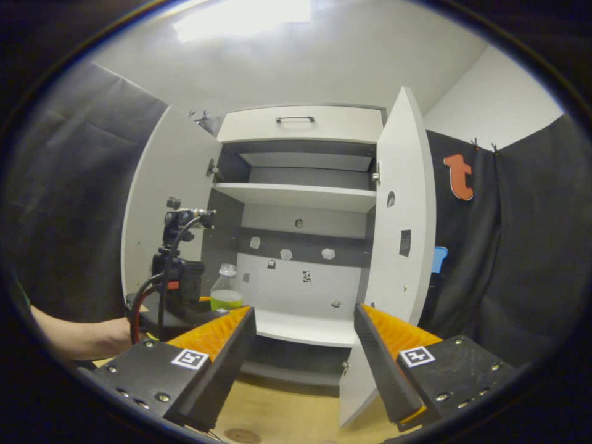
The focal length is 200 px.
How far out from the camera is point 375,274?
0.372 meters

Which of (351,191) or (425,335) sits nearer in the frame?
(425,335)

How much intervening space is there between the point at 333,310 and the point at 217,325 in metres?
0.677

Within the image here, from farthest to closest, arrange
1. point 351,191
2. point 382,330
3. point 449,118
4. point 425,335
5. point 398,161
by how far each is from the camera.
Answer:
point 449,118 > point 351,191 > point 398,161 > point 382,330 > point 425,335

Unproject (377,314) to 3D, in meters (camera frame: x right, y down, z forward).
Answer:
(0.059, 0.076, 0.120)

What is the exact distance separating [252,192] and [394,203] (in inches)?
15.92

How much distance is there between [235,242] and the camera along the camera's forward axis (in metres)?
0.746

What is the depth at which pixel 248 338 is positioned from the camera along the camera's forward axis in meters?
0.117

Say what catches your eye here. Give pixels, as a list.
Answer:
- forearm (74, 339)
- round brown coaster (243, 435)

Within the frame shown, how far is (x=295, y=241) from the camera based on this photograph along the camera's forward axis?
2.411ft

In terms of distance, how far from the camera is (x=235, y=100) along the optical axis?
1.745 metres

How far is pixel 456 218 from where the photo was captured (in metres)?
0.700

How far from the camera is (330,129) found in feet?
1.602

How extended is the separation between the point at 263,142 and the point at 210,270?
472 millimetres

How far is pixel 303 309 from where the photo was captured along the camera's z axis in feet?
2.295

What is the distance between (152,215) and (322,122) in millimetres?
505

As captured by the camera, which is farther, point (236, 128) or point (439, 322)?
point (439, 322)

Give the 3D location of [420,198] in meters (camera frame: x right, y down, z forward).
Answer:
(0.149, -0.033, 0.203)
